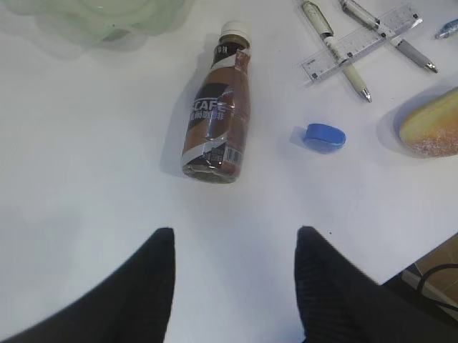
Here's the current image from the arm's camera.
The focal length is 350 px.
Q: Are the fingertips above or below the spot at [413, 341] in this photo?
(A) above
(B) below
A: (A) above
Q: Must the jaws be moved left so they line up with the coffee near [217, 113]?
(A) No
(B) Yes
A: (B) Yes
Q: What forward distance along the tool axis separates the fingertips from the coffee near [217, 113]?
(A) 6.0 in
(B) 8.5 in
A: (B) 8.5 in
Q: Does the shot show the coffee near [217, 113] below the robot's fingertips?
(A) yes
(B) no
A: (B) no
